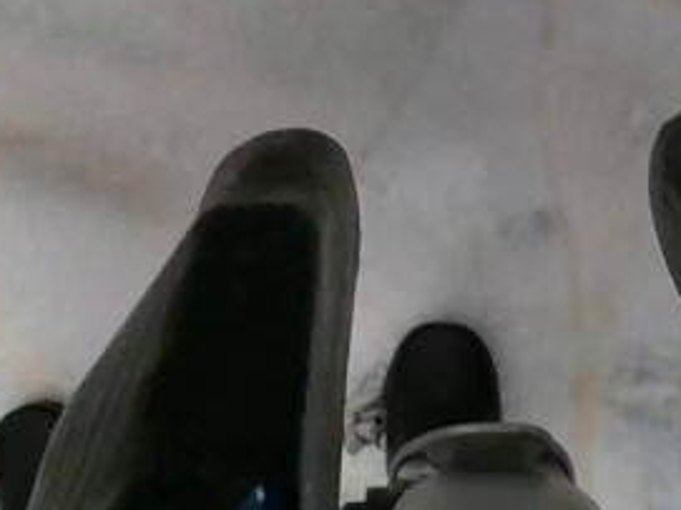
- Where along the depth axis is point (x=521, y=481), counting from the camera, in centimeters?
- 30.5 cm
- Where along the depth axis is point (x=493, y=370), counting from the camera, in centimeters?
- 67.7 cm
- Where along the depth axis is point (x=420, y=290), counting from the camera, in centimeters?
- 68.2 cm
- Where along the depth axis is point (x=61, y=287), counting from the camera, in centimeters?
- 69.9 cm
